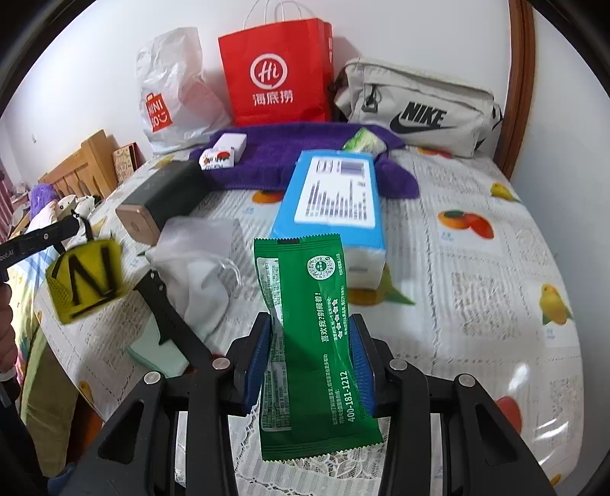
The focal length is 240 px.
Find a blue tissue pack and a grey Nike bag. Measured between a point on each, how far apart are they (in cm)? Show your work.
Blue tissue pack: at (331, 195), depth ≈ 20.1 cm
Grey Nike bag: at (433, 111), depth ≈ 34.6 cm
Difference in the image plane ≈ 32.3 cm
Depth difference = 34.6 - 20.1 = 14.5 cm
Distance = √(difference in the image plane² + depth difference²) = √(32.3² + 14.5²) = 35.4 cm
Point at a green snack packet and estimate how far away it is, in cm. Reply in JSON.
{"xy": [312, 412], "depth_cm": 9.1}
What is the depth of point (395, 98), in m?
0.356
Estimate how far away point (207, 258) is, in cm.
20.4
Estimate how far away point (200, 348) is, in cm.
16.9
